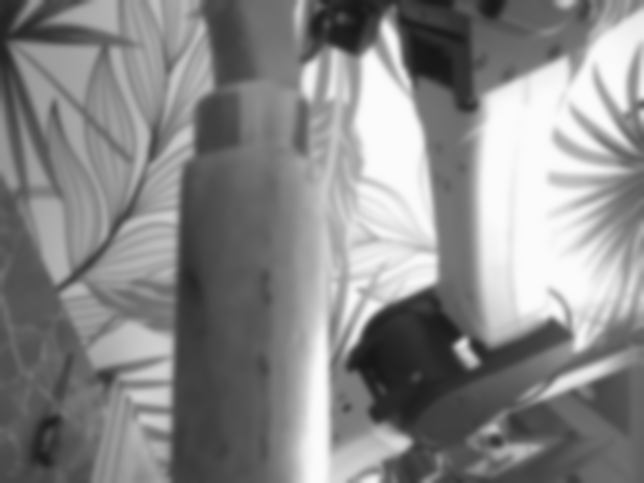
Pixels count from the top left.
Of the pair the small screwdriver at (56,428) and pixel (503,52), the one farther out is the small screwdriver at (56,428).
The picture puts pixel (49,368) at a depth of 454 millimeters.
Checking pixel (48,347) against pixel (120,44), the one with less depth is pixel (48,347).
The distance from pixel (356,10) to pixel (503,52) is 66 millimeters.
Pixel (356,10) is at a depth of 216 millimeters.
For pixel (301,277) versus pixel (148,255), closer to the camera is pixel (301,277).
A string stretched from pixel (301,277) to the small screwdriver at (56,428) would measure 464 millimeters.
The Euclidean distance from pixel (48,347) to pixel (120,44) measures 361 millimeters.
